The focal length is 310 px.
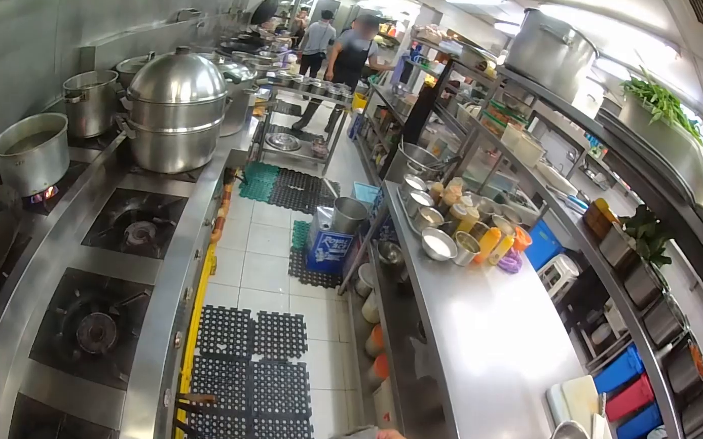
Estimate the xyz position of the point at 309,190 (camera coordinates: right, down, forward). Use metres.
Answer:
(-0.355, -0.254, 2.645)

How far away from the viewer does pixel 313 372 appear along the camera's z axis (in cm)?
140.1

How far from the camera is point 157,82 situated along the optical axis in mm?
858

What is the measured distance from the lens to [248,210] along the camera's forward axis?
216.5 centimetres

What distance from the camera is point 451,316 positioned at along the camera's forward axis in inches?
36.92

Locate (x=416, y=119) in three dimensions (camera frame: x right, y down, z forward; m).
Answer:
(0.393, -0.612, 1.791)

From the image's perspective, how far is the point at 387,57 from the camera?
4695mm

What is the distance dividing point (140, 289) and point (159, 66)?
774 mm

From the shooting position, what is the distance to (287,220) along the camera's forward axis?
7.321ft

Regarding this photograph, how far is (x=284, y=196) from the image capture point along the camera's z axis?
8.000ft

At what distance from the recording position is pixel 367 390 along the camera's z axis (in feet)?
4.154

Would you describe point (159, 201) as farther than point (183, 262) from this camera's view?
Yes

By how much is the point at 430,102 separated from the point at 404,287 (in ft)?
3.563

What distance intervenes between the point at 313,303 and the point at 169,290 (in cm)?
113.8

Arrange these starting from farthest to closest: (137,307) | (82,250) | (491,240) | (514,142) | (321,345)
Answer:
(321,345)
(491,240)
(514,142)
(82,250)
(137,307)

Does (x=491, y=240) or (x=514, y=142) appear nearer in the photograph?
(x=514, y=142)

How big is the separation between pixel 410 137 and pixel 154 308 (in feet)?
5.443

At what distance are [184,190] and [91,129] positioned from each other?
0.496 meters

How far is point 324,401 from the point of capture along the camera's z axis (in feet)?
4.292

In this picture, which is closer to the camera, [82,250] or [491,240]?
[82,250]

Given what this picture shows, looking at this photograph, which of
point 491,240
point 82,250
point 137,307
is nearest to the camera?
point 137,307

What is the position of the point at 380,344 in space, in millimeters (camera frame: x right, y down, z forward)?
(130, 542, 1277)

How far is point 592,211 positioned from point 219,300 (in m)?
1.741
